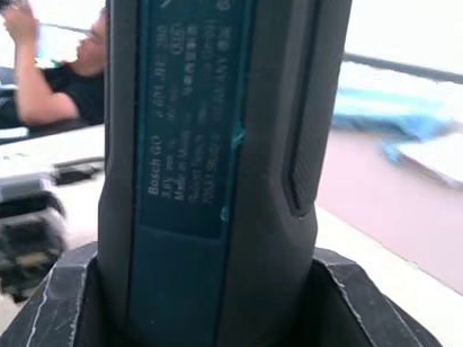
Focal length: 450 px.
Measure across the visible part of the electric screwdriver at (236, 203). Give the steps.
Actual span: about 3.2 cm
Opposite edges: (100, 198), (313, 206)
Span in the image = sqrt((313 - 100)^2 + (206 - 198)^2) = 213 px
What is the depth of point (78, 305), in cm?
6.6
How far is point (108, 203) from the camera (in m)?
0.069
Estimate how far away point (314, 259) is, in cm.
7.8
